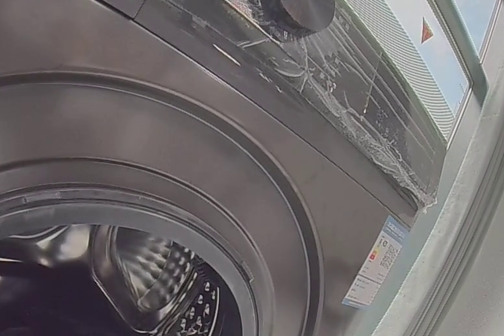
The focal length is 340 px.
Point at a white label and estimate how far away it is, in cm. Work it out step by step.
Position in the image: (392, 239)
Opposite edges: (355, 306), (399, 223)
Apparent size = √((399 - 355)² + (306 - 223)²) = 94 px
Actual size ≈ 11.0 cm
Depth = focal length · actual size / apparent size = 340 · 11.0 / 94 = 39.8 cm
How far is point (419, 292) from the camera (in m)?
1.691
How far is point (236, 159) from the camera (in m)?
0.239
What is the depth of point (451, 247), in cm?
168.2
